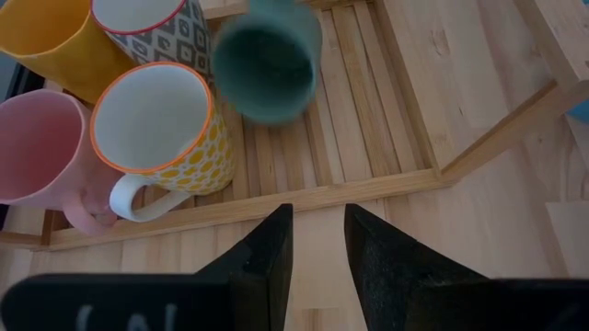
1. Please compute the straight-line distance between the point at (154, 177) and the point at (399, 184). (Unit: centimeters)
It's about 20.0 centimeters.
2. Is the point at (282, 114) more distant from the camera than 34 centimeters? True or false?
false
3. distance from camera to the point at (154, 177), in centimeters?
It's about 19.3 centimeters away.
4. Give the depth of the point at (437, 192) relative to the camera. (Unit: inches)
It's 11.0 inches away.
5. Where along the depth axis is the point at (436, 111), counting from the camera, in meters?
Looks like 0.281 meters.
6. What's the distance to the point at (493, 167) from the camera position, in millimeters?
283 millimeters or so.
